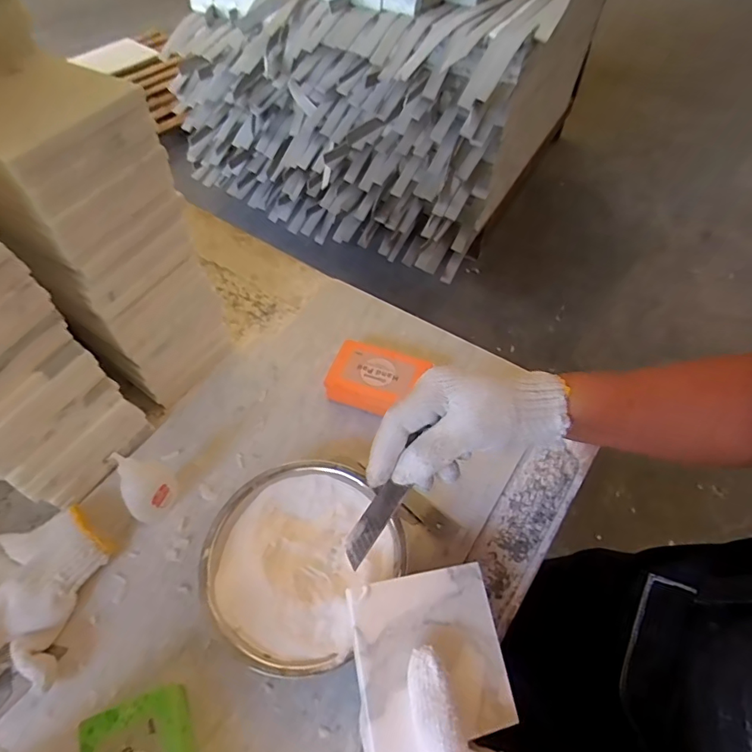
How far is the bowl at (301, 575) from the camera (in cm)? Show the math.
Endpoints: (303, 461), (303, 677)
Actual size ≈ 16.7 cm
Size in pixels = 677 − 461 = 216 px
Focal length ≈ 480 px
Distance from the camera = focal length × actual size ÷ size in pixels = 480 × 16.7 ÷ 216 = 37.1 cm
